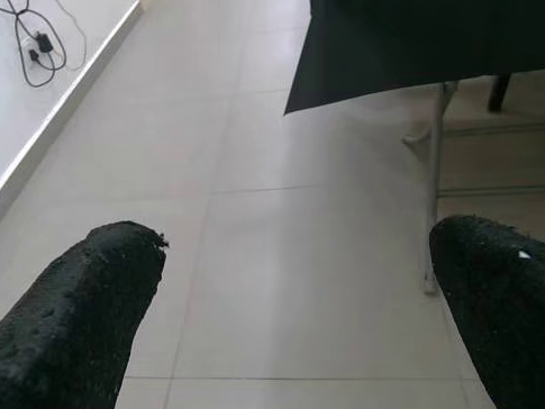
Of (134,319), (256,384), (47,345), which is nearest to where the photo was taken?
(47,345)

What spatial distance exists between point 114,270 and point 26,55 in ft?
5.81

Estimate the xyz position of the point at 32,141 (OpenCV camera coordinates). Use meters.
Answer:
(-0.850, -0.224, 1.578)

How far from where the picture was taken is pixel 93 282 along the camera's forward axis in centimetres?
7.3

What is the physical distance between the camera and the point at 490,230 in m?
0.09

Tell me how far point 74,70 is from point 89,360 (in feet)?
6.68

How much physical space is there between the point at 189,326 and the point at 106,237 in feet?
3.26

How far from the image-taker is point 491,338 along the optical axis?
8.0 centimetres

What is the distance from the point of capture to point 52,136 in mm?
1672

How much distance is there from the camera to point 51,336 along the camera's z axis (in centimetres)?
6.1

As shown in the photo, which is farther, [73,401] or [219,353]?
[219,353]

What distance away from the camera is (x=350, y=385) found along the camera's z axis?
2.931 feet

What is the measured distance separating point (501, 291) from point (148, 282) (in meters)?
0.07

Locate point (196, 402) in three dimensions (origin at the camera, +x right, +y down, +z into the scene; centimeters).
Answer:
(-15.3, 39.5, 91.1)

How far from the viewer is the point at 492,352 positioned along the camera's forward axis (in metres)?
0.08

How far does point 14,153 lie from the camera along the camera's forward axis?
1494mm

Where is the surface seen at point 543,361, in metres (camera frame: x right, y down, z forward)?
(0.039, 0.023, 0.067)

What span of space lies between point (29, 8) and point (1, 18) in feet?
0.54

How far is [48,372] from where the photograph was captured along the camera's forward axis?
0.193 ft

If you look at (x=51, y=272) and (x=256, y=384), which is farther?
(x=256, y=384)

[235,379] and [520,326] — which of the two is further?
[235,379]

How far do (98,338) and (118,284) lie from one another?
12 mm

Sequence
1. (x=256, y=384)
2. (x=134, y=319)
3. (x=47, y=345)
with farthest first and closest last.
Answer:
(x=256, y=384) → (x=134, y=319) → (x=47, y=345)
